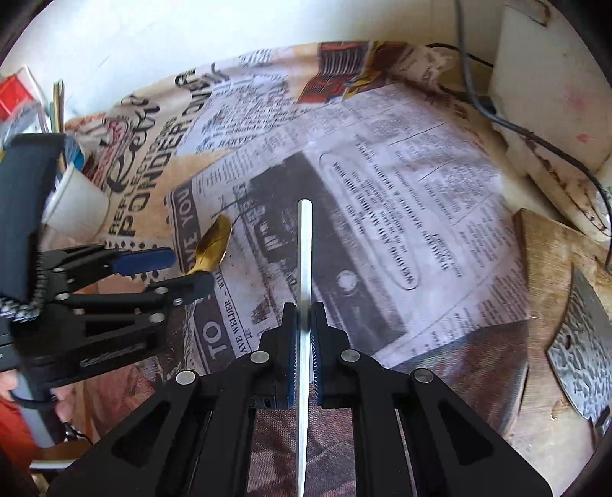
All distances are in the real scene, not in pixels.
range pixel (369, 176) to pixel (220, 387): 17.4 centimetres
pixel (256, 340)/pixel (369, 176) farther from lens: pixel (369, 176)
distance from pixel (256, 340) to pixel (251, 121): 22.9 centimetres
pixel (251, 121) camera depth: 23.7 centimetres
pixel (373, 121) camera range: 20.1 centimetres
